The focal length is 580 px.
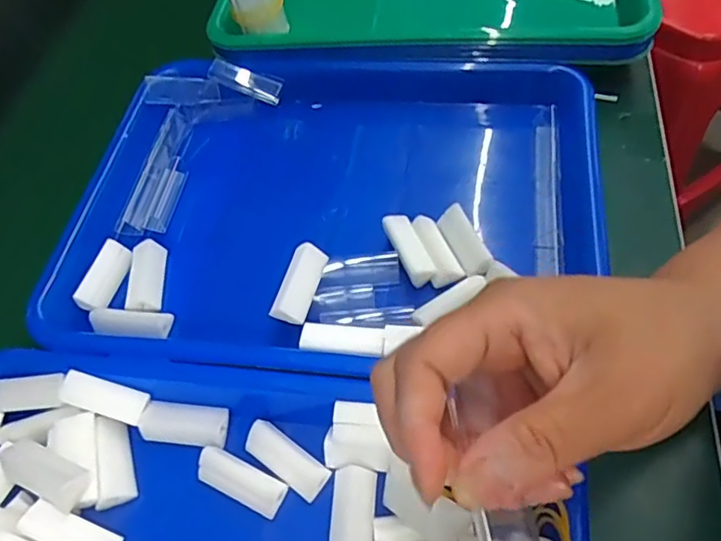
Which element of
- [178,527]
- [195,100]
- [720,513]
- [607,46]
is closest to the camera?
[720,513]

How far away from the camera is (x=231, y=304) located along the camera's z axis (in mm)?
376

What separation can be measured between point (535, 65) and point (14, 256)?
0.894m

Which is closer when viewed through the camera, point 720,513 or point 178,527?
point 720,513

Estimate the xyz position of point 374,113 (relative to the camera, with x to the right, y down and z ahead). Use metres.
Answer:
(0.010, -0.119, 0.443)

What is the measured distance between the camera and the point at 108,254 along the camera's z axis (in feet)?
1.232

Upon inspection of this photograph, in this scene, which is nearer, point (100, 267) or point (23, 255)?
point (100, 267)

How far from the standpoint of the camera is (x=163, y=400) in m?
0.322

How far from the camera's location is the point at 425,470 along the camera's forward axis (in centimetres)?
17.1

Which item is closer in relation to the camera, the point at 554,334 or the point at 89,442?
the point at 554,334

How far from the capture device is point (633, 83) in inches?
16.69

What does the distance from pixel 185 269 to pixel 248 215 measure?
0.210ft

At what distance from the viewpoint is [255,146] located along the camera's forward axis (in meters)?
0.441

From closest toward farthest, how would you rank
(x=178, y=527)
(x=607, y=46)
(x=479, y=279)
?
1. (x=178, y=527)
2. (x=479, y=279)
3. (x=607, y=46)

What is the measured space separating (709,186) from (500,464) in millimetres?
1182

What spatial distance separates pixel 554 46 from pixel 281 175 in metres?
0.213

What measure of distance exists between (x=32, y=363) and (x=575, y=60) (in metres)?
0.399

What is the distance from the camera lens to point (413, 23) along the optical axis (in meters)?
0.674

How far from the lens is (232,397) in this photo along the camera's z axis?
1.022ft

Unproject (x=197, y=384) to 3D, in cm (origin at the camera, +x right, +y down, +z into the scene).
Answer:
(-8.7, 6.1, 31.1)

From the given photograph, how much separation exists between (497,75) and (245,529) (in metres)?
0.339

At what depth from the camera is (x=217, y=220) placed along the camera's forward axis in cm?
41.5

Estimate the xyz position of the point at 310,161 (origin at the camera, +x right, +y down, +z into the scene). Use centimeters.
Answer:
(-3.7, -8.2, 43.7)
